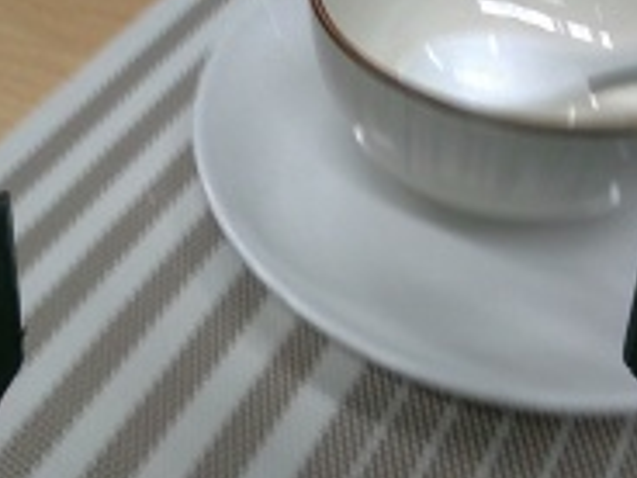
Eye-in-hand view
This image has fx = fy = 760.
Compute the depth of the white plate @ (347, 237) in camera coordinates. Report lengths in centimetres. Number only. 22.6
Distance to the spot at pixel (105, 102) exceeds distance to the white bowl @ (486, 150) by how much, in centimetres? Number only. 9.5
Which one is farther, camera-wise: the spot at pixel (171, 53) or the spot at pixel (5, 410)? spot at pixel (171, 53)
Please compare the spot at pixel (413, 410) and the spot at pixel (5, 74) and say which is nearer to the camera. spot at pixel (413, 410)
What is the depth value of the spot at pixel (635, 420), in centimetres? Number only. 19.8
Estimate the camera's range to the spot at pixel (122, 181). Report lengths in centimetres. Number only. 24.5
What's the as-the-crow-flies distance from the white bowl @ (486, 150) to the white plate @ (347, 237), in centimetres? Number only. 6.3
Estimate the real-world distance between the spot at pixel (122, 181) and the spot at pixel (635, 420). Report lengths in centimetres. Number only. 16.4
